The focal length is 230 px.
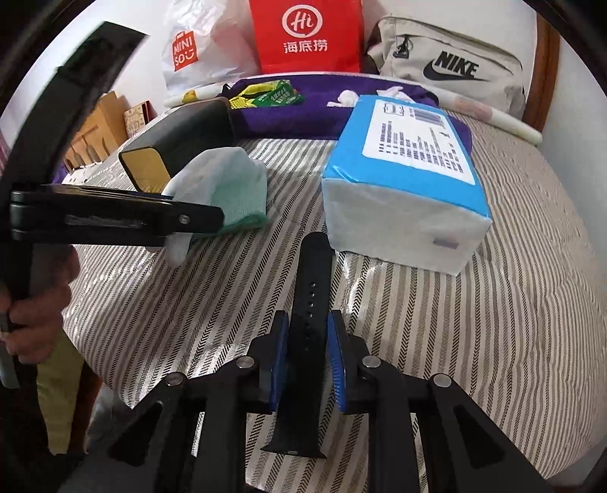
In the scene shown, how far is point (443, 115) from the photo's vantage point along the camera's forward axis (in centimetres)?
15.4

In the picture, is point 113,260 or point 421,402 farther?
point 113,260

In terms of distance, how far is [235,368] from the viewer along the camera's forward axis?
0.07 metres

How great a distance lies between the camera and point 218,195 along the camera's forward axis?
0.524 ft

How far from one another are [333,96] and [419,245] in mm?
325

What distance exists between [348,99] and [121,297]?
0.33 metres

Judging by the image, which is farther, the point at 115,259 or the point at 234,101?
the point at 234,101

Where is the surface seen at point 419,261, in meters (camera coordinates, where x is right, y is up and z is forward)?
(0.067, -0.002, 0.129)

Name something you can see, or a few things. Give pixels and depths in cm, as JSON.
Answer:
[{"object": "black watch strap", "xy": [312, 273], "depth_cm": 13.8}]

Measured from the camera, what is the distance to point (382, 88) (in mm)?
303

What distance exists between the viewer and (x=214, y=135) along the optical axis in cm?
21.2

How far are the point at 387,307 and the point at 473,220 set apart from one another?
0.221 feet

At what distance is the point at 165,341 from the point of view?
0.12 metres

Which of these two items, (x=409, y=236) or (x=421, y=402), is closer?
(x=421, y=402)

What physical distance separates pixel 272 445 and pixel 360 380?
61 mm

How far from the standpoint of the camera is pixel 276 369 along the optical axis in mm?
77

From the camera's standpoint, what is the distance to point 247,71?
1.316 feet

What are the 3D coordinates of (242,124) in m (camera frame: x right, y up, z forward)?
(-0.077, 0.158, 0.236)
